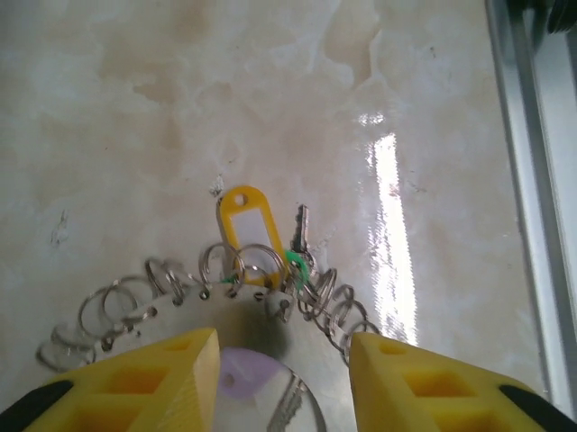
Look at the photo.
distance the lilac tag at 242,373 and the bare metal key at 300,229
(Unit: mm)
Best guess: 69 millimetres.
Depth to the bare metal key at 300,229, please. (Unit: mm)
Roughly 164 millimetres.
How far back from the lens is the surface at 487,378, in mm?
66 millimetres.
